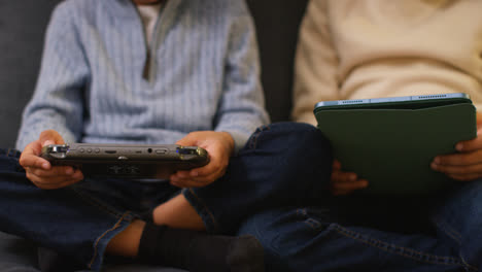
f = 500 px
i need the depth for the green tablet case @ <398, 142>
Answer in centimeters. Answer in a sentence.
Along the camera's viewing axis, the green tablet case @ <398, 142> is 62.5 centimeters out.
